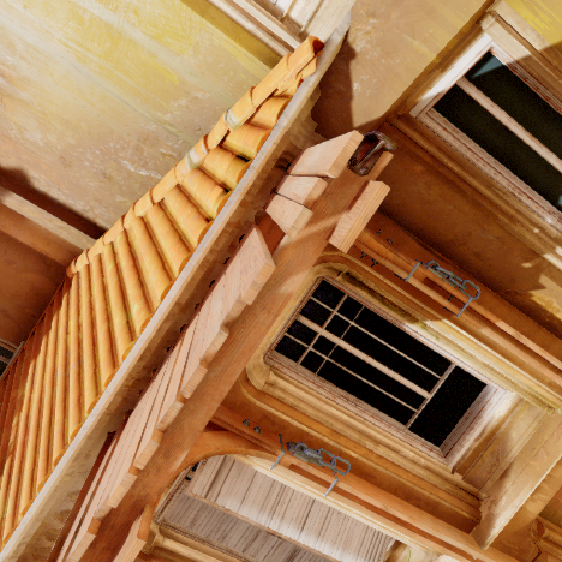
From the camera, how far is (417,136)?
3.09 metres

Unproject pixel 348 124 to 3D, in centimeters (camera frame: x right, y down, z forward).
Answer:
(55, -128, 302)

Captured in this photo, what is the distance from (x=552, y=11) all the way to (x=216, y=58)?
2.26m

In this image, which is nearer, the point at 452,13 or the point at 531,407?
the point at 452,13

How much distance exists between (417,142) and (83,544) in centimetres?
349

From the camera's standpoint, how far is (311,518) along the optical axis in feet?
15.2

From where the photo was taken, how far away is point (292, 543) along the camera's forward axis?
4.51 m

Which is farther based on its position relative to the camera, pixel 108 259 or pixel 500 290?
pixel 108 259

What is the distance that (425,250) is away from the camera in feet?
12.2

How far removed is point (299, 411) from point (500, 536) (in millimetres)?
2928

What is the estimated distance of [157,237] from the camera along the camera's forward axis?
354cm

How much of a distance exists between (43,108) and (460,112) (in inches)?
156

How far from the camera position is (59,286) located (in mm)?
5597

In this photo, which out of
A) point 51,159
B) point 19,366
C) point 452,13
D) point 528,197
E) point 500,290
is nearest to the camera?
point 452,13

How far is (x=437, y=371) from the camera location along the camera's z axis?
4639 mm

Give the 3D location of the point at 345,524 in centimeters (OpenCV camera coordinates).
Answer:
(75, 283, 476)

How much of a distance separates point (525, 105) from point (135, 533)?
3.98 meters

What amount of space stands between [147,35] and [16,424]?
4307 mm

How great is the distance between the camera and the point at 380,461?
4343 millimetres

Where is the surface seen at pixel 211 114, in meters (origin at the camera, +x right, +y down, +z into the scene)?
(-0.61, -1.48, 3.28)

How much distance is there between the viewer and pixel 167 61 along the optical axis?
3.03 metres

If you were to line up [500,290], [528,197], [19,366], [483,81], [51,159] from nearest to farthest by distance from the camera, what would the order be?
[483,81], [528,197], [500,290], [51,159], [19,366]

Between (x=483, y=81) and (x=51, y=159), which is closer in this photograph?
(x=483, y=81)
